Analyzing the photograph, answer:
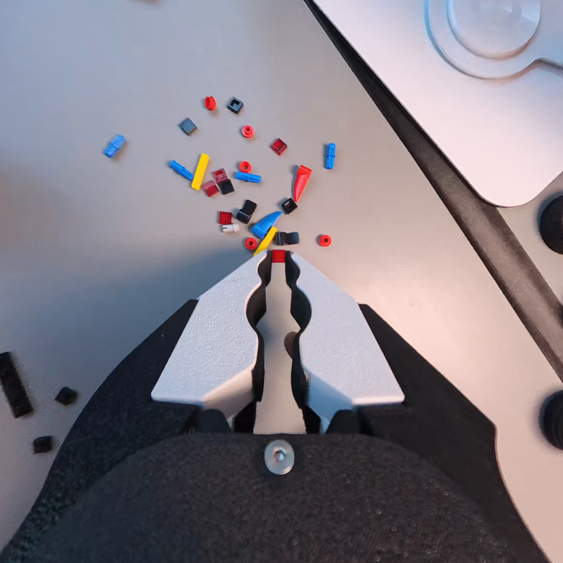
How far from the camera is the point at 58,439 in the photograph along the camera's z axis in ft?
0.533

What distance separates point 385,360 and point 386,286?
0.111 meters

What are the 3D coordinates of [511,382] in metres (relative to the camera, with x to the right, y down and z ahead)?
(0.159, 0.069, 0.179)

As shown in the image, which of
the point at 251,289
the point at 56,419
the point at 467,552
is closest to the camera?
the point at 467,552

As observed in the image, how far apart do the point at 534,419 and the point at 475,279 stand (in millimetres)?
104

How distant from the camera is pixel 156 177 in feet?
0.545

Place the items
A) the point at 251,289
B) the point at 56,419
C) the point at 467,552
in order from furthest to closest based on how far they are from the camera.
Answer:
the point at 56,419, the point at 251,289, the point at 467,552

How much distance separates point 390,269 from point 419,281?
0.022 m

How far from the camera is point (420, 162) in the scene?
176mm

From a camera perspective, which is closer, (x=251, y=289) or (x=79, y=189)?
(x=251, y=289)

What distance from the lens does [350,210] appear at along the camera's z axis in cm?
17.3

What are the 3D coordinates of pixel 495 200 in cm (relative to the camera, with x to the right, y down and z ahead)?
(14.7, -5.6, 17.5)

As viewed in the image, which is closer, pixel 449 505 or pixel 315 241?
pixel 449 505

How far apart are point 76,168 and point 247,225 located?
0.114 metres

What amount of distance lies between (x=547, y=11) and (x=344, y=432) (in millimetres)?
300

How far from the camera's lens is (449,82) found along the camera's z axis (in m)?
0.173

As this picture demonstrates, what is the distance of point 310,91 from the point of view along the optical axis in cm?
17.1

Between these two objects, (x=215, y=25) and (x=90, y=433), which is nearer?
(x=90, y=433)

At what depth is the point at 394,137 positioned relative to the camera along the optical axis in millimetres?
175

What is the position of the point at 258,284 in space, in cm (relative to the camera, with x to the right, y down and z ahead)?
(-0.9, 0.1, 10.5)

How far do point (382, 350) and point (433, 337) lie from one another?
0.411 feet

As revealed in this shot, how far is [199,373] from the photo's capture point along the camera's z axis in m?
0.070

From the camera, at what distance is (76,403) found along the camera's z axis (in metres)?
0.163
